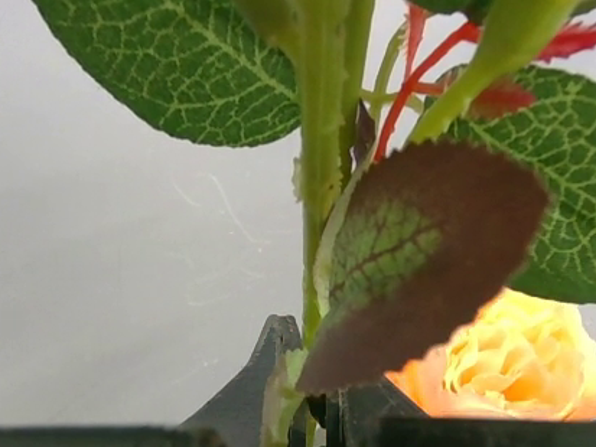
depth at point x=10, y=320 = 354 mm
point x=103, y=62 vs point x=222, y=364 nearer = point x=103, y=62
range to point x=41, y=356 = 390 mm
point x=266, y=403 depth from viewpoint = 89 mm
